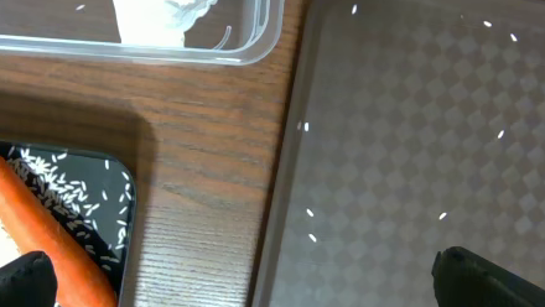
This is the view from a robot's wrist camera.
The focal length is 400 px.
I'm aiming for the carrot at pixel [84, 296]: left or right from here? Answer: left
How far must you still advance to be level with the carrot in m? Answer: 0.10 m
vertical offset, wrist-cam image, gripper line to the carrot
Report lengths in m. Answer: down 0.13 m
